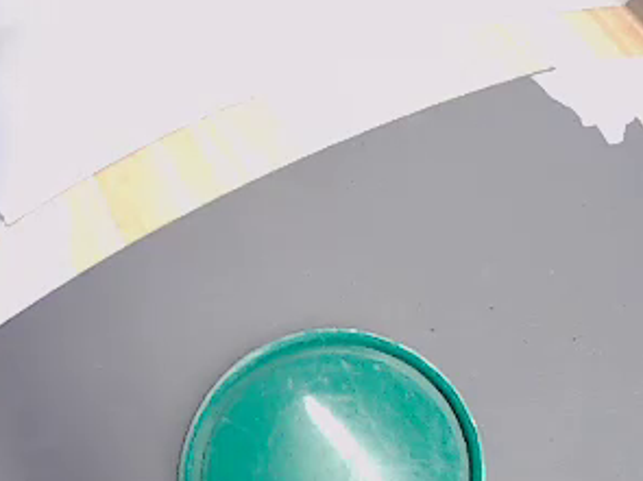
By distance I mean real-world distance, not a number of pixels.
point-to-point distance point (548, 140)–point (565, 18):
0.095 m
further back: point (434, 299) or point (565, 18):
Point (565, 18)
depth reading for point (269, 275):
0.189 m
